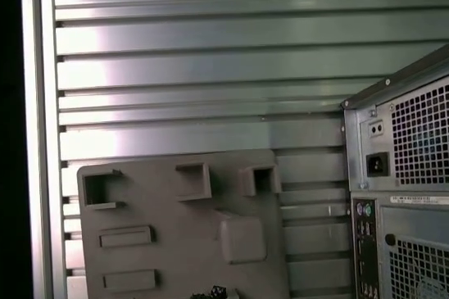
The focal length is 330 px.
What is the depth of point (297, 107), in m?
0.367
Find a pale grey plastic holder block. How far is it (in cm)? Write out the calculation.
Pixel: (185, 233)
Edge pixels: (85, 258), (282, 242)
Size in pixels = √((282 − 85)² + (258 − 242)²) = 198 px
Actual size ≈ 21.6 cm
Depth = focal length × actual size ÷ size in pixels = 330 × 21.6 ÷ 198 = 36.0 cm
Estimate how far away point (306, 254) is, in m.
0.363
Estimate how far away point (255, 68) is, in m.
0.367
